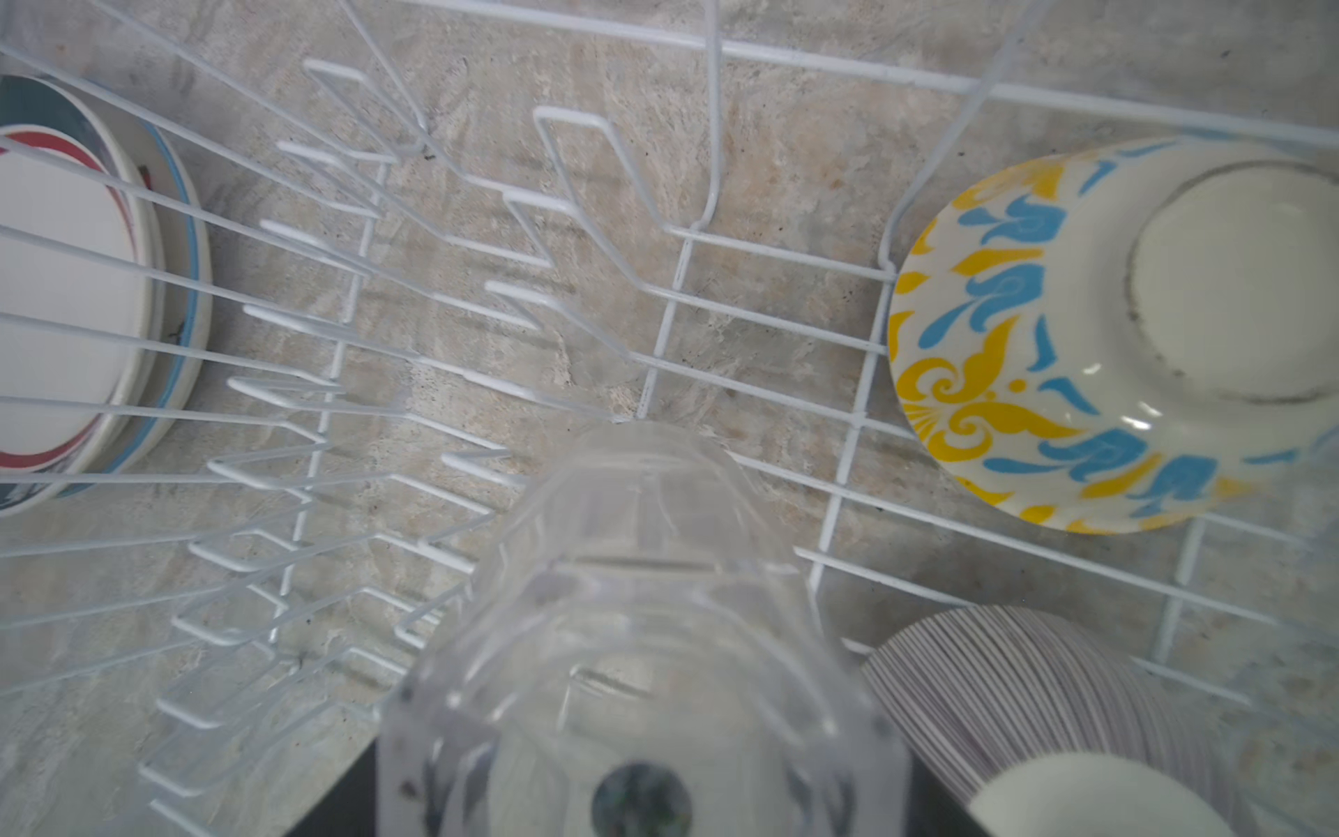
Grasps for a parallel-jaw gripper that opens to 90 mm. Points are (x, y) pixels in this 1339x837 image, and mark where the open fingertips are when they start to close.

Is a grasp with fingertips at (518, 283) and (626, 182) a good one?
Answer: Yes

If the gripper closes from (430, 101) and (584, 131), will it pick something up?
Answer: No

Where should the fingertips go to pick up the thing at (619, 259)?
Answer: [[563, 265], [591, 194]]

